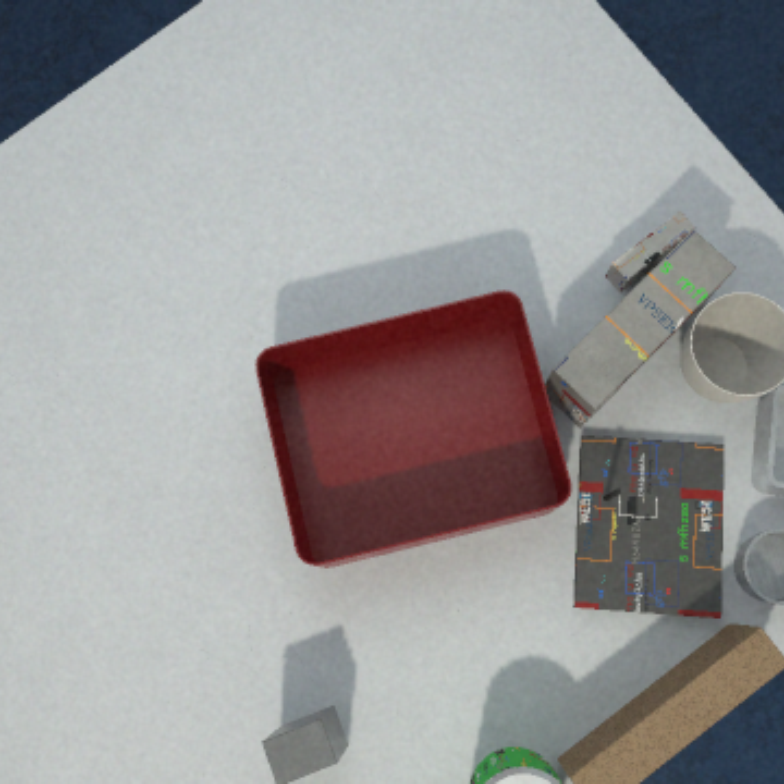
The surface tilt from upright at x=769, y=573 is 90°.
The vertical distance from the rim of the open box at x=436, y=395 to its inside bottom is 3 inches.
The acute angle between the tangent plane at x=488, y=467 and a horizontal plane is 0°.
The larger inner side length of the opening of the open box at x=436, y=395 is 8 inches.
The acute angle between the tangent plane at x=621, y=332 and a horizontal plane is 0°.
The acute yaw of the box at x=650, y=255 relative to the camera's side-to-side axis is 37°.
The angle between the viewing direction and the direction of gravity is 11°.
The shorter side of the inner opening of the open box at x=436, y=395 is 7 inches.
